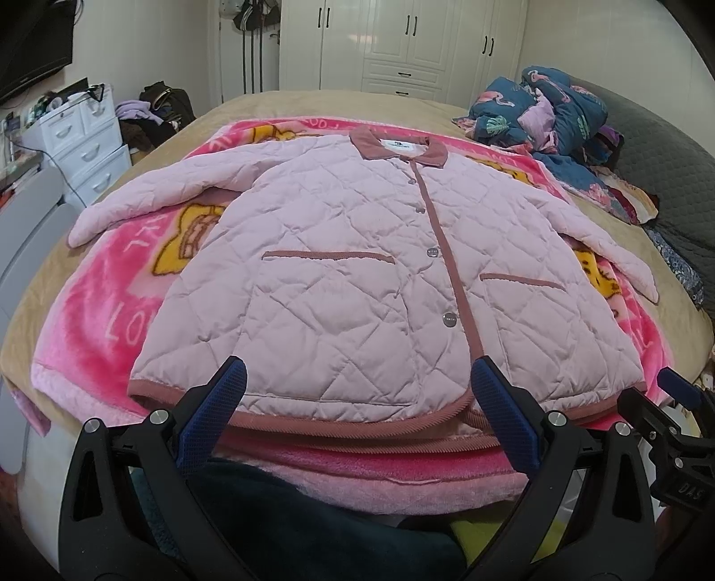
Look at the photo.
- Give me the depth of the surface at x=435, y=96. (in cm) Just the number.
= 224.0
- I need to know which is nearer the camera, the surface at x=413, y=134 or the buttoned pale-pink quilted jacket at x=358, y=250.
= buttoned pale-pink quilted jacket at x=358, y=250
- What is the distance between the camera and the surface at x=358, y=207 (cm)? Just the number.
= 38.7
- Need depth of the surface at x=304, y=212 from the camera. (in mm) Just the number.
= 363
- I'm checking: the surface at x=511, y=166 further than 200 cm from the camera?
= nope
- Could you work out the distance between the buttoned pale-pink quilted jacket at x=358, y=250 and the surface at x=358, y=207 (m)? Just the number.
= 0.106
